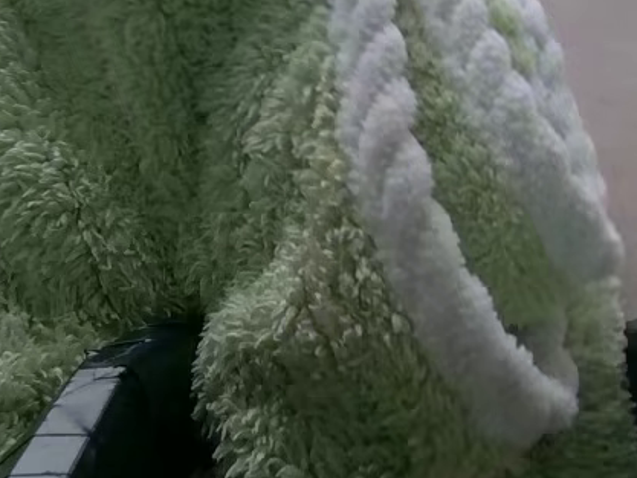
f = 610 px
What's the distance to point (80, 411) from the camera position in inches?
2.6 inches.
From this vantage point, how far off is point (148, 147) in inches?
3.8 inches.
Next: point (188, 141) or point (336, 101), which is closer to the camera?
Point (336, 101).
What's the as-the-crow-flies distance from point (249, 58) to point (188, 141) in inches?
0.6 inches.
